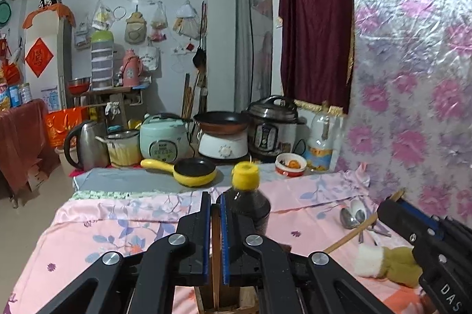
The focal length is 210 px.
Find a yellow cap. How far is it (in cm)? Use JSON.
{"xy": [245, 175], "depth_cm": 25.3}
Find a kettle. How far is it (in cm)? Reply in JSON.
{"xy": [92, 154], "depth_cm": 83.3}
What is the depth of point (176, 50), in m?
2.174
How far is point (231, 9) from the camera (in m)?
1.931
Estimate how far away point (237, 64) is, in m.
2.173
